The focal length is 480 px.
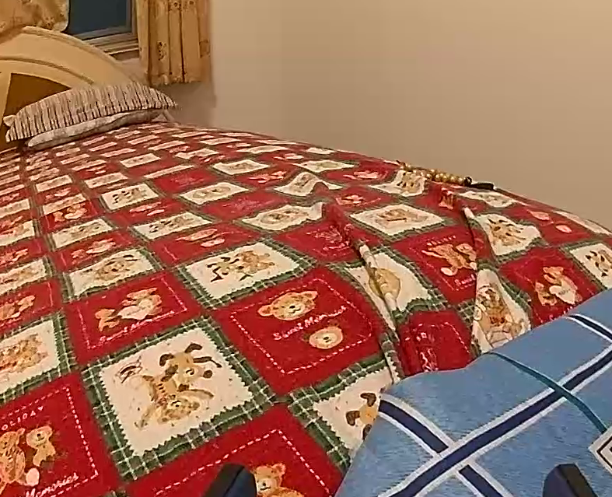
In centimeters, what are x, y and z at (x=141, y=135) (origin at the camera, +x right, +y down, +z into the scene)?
(-47.2, -33.1, 128.3)

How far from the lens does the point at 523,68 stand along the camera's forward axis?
131.7 centimetres

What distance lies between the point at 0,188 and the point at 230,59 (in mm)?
1452

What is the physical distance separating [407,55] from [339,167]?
1153 millimetres

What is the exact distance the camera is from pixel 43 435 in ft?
0.70

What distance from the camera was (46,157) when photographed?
3.998ft

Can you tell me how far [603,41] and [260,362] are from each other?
1.36 m

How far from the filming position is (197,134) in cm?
115.7

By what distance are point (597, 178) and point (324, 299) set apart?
1249 millimetres

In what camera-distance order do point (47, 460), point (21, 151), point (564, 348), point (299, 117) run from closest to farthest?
point (47, 460), point (564, 348), point (21, 151), point (299, 117)

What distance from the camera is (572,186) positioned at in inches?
50.79

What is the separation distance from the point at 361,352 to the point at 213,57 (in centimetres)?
208.7

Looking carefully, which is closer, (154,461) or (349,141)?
(154,461)

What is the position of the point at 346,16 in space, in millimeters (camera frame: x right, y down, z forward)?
(123, -974, 1832)

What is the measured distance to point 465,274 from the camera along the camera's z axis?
35.2 centimetres

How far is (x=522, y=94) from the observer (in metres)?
1.34

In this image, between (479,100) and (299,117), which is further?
(299,117)

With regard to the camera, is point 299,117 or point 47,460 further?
point 299,117

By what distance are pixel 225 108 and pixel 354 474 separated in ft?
7.20

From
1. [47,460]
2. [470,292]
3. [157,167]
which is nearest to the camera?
[47,460]

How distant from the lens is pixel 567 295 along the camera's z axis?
33.9 centimetres

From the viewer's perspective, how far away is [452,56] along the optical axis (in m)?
1.51

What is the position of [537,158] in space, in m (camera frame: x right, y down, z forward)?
(0.704, -0.309, 1.363)
